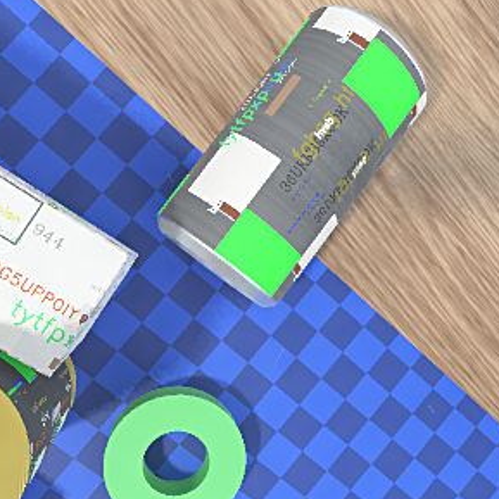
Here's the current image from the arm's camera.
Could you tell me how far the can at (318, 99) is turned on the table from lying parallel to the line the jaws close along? 52°.
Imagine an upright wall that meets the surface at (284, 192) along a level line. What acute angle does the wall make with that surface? 87°.
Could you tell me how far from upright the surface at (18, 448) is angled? 1°.
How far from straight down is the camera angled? 9°.
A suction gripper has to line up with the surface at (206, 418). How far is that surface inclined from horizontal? 0°.
